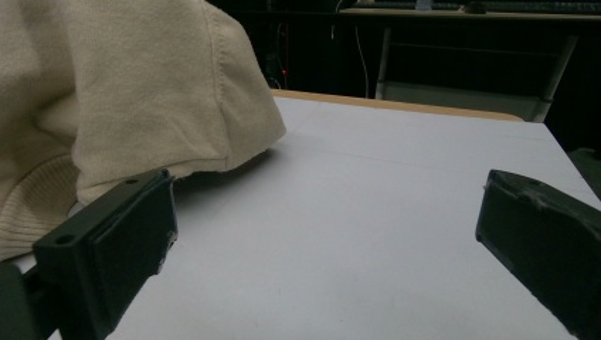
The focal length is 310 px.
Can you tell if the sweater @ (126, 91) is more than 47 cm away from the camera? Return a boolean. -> False
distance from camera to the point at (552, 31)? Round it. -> 88 cm.
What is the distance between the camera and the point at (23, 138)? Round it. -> 22 cm.
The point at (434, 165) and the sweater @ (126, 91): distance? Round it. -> 26 cm.
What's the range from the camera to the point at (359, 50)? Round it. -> 161 cm.
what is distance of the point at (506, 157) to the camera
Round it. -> 31 cm.
